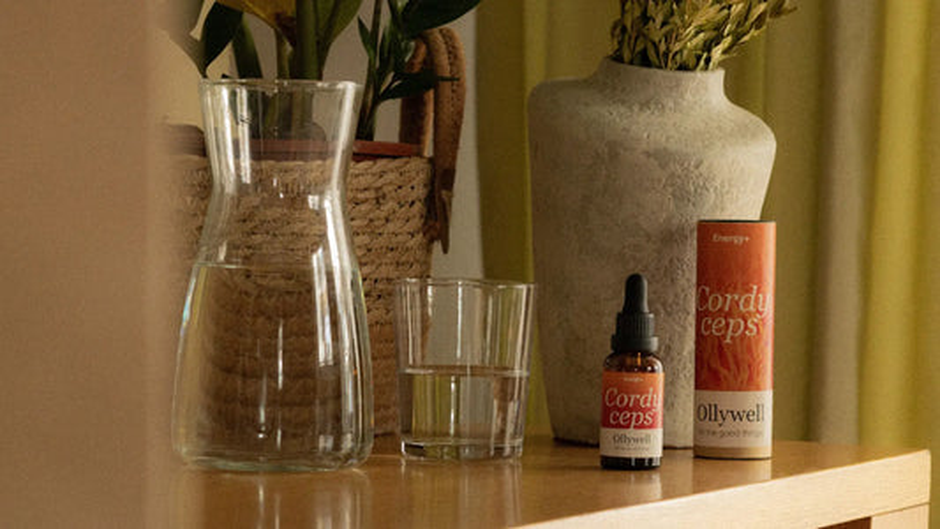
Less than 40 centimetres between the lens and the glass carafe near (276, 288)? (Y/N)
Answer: N
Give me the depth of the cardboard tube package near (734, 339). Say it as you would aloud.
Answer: one hundred eight centimetres
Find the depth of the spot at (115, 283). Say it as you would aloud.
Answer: forty-four centimetres
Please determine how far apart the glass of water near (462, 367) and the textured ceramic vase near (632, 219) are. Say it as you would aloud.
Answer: fifteen centimetres
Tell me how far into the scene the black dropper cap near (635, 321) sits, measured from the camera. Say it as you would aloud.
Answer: one hundred three centimetres
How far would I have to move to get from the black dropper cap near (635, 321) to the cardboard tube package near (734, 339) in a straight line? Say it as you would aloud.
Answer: eight centimetres
